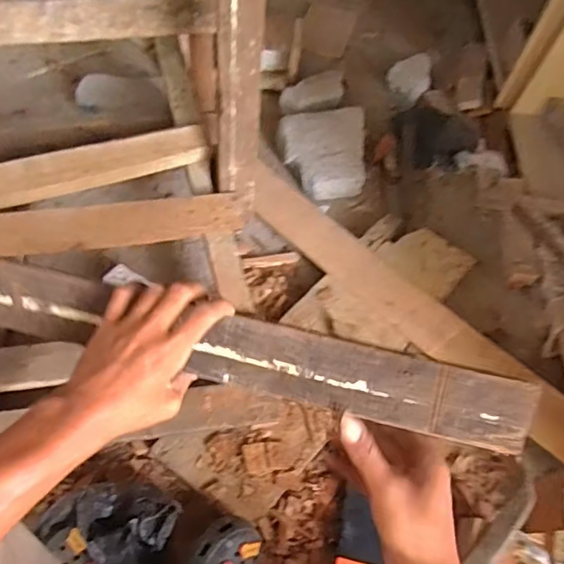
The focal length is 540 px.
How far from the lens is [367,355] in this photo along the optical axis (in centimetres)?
44.2

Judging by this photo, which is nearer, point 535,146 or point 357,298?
point 357,298

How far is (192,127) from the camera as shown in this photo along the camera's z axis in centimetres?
90.0

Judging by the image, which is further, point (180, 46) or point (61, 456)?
point (180, 46)

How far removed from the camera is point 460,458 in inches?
34.15

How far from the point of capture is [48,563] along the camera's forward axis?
0.521m

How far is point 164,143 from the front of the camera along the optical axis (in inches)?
34.23

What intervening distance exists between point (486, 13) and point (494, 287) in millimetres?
884

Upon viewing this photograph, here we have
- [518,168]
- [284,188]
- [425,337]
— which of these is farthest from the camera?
[518,168]

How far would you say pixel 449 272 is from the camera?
3.400 feet

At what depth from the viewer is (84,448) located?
1.191ft

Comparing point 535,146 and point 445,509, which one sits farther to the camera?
point 535,146

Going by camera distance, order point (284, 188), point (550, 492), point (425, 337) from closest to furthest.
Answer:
point (550, 492) → point (425, 337) → point (284, 188)

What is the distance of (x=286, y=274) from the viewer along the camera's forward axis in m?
1.024

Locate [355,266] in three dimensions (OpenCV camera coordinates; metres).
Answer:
(0.128, -0.023, 1.029)

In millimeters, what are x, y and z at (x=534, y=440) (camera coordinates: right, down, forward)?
(393, 256, 897)

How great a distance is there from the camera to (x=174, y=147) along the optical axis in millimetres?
873

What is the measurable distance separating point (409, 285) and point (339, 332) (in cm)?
16.6

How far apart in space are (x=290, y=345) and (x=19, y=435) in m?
0.218

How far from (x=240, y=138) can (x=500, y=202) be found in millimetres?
585

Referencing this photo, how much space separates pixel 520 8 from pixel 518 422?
137.7 centimetres

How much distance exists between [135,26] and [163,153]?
0.662 ft

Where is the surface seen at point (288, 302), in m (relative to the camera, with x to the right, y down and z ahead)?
(0.006, 0.041, 0.993)
